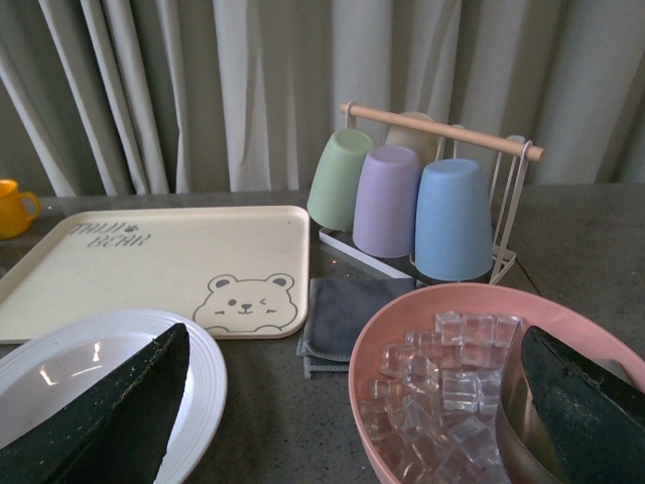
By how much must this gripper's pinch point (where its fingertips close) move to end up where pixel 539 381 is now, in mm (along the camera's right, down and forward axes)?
(43, 9, -7)

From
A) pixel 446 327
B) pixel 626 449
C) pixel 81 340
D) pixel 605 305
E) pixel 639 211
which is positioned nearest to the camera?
pixel 626 449

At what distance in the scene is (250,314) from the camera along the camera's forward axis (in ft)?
1.439

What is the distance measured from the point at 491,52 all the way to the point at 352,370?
1.706 feet

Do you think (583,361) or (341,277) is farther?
(341,277)

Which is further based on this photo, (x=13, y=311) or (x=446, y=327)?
(x=13, y=311)

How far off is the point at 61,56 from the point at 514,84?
2.138 feet

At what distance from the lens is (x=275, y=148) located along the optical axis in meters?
0.648

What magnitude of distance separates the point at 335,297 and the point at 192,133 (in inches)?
15.20

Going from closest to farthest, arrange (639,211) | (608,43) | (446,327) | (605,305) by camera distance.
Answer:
(446,327) < (605,305) < (608,43) < (639,211)

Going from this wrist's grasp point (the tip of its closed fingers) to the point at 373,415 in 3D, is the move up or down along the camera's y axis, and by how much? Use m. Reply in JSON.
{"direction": "down", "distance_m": 0.093}

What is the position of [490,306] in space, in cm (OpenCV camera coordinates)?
(13.7, 4.8, 32.5)

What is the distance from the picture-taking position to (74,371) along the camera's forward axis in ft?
1.183

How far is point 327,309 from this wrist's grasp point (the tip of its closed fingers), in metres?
0.329

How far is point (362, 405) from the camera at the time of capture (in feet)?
0.895

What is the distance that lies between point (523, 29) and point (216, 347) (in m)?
0.567

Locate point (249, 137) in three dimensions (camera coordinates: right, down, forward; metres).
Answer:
(-0.114, -0.171, 0.628)

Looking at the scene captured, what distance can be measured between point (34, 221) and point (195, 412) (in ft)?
1.647

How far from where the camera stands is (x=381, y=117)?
1.558 ft

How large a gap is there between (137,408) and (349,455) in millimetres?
272

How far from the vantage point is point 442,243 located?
0.383 metres

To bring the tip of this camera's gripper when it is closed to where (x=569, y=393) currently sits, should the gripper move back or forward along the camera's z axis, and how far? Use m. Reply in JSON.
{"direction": "back", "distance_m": 0.017}

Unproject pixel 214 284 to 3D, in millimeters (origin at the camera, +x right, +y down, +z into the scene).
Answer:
(-130, 46, 483)

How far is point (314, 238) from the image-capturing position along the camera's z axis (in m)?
0.564

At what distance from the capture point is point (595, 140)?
64.9 cm

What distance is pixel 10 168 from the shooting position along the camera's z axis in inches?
26.57

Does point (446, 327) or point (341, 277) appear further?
point (341, 277)
